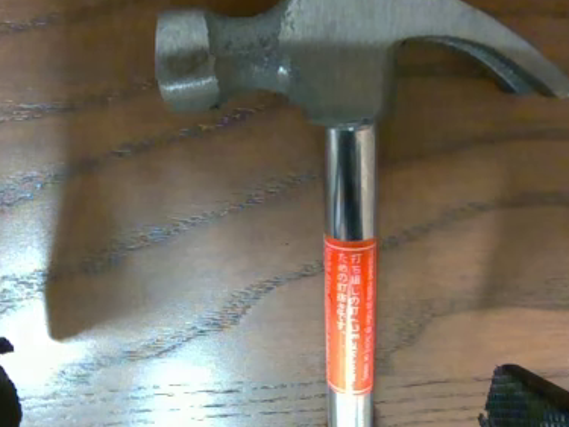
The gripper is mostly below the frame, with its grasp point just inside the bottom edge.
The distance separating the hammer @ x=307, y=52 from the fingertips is 7 cm.
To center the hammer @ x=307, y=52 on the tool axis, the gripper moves 1 cm to the right and 6 cm up.
